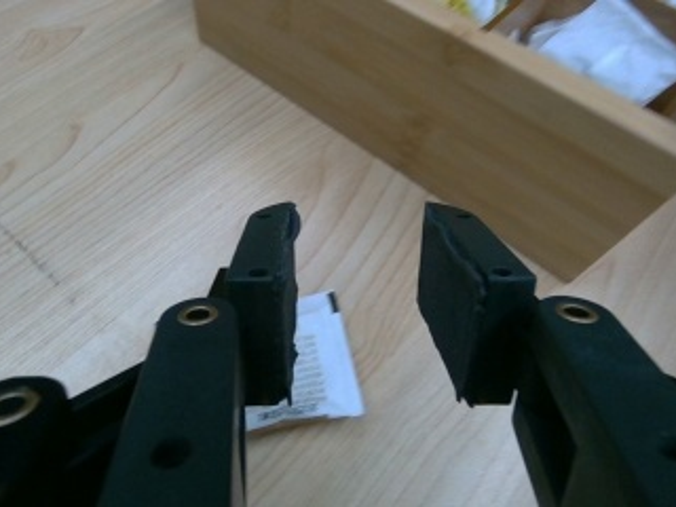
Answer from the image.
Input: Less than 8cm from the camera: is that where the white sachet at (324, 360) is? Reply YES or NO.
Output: NO
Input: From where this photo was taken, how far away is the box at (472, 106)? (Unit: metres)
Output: around 0.170m
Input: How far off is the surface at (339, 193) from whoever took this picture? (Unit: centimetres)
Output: around 20.9cm
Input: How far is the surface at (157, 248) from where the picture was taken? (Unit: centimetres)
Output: around 18.6cm
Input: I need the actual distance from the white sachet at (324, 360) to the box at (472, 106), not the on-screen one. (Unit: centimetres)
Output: around 10.7cm
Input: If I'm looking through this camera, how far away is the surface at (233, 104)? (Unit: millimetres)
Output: around 232mm
